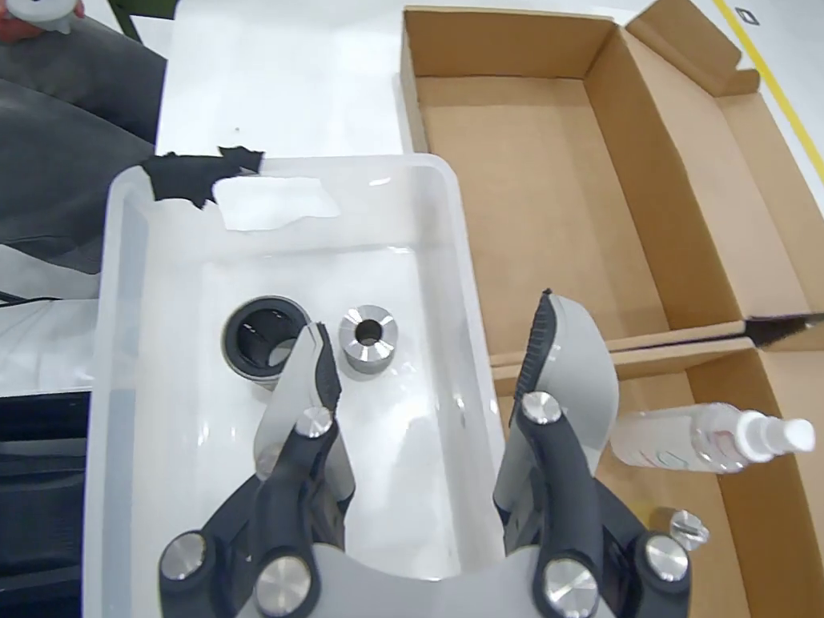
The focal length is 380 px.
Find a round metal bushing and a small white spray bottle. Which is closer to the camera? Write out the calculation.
Round metal bushing: pixel (369, 340), depth ≈ 26.2 cm
Small white spray bottle: pixel (696, 437), depth ≈ 21.4 cm
Comparison: 21.4 < 26.2
Answer: small white spray bottle
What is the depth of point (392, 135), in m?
0.36
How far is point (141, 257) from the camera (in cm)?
22.3
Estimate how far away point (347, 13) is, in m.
0.40
